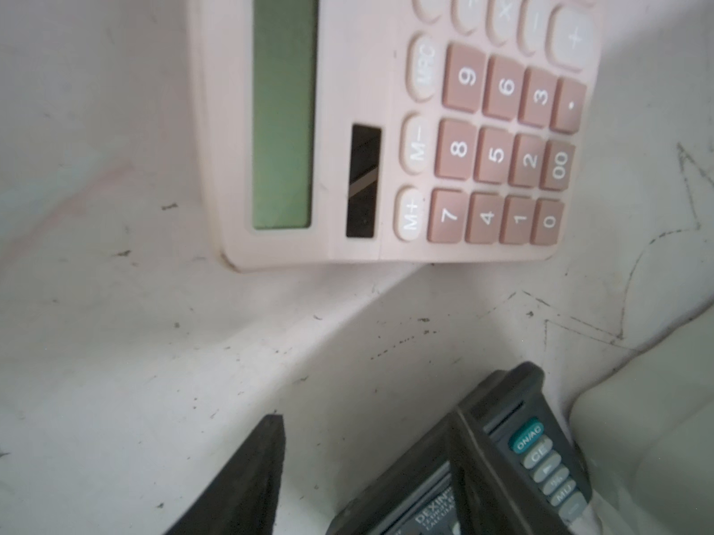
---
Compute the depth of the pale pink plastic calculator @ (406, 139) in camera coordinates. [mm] 94
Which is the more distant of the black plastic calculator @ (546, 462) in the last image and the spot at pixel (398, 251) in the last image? black plastic calculator @ (546, 462) in the last image
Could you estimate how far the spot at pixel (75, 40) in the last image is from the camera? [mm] 93
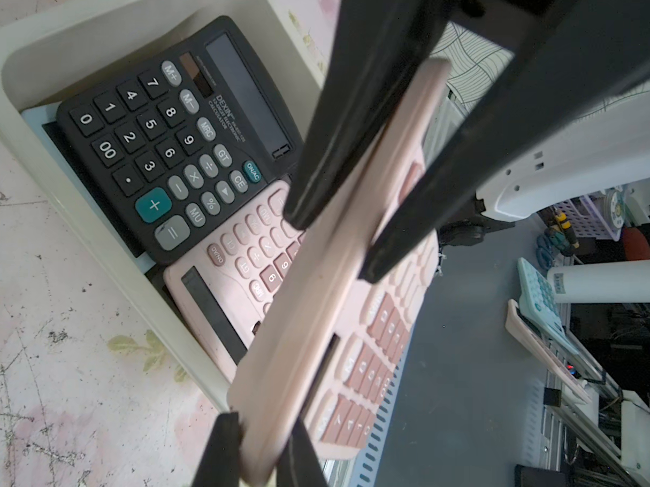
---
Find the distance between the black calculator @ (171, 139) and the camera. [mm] 234
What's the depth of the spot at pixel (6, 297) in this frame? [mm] 238
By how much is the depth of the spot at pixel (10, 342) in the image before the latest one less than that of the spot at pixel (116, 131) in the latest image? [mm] 105
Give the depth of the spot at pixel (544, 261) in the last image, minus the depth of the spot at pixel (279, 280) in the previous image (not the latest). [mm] 750
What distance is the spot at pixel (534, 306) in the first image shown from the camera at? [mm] 150
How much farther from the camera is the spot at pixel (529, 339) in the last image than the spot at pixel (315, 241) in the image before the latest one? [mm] 650
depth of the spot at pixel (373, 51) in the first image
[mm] 86
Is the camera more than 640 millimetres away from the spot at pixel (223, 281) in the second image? no
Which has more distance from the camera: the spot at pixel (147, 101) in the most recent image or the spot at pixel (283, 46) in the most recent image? spot at pixel (283, 46) in the most recent image
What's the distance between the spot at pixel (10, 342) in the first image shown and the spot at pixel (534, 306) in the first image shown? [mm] 213
